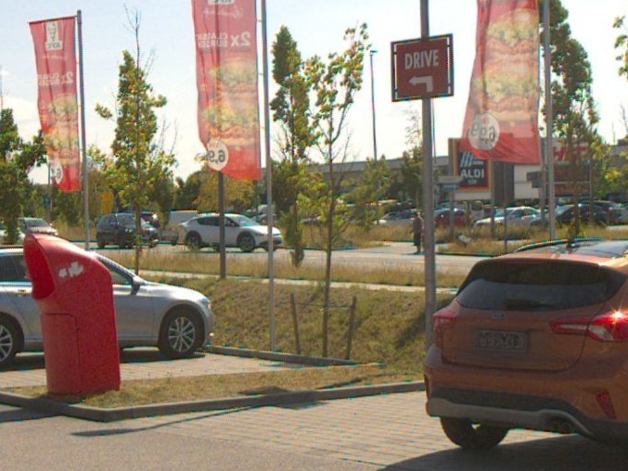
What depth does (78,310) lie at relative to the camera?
546 inches

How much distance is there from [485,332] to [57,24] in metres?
26.5

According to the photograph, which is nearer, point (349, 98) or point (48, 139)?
point (349, 98)

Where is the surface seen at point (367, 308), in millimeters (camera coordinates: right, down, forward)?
(1048, 1365, 29803)

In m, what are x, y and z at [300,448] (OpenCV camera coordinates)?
(-0.11, 1.53, 11.37)

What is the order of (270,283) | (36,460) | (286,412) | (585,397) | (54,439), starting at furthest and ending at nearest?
1. (270,283)
2. (286,412)
3. (54,439)
4. (36,460)
5. (585,397)

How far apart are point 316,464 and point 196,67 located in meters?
19.4

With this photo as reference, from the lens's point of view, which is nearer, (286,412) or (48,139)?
(286,412)

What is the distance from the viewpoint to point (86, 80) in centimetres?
3504

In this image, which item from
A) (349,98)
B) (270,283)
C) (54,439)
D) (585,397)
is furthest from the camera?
(270,283)

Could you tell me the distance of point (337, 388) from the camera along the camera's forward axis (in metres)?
15.1

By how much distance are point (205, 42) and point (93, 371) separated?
16.1m

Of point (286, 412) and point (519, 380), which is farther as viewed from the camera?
point (286, 412)

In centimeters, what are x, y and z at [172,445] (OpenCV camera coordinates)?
(-108, 153, 1139)

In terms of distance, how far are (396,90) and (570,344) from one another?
775 centimetres

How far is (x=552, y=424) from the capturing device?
10.1 meters

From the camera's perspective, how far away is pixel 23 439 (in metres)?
11.9

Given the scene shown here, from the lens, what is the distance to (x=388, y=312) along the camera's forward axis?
2947 cm

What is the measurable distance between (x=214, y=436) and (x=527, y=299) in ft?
9.99

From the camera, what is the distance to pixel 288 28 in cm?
4231

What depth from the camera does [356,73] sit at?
25188 millimetres

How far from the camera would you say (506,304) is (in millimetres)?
10630

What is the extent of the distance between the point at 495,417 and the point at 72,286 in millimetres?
4965
